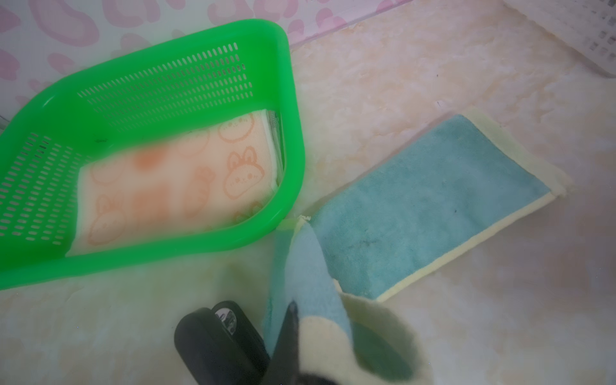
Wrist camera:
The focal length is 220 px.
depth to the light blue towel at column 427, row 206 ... 0.218 m
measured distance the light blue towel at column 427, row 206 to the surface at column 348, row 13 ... 0.371 m
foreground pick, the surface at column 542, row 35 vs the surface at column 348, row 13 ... the surface at column 542, row 35
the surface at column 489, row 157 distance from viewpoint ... 0.223 m
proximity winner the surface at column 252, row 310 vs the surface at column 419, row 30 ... the surface at column 252, row 310
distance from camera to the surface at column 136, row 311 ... 0.245 m
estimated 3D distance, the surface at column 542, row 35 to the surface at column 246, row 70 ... 0.397 m
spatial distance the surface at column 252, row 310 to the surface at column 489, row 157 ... 0.286 m
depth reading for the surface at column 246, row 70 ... 0.297 m
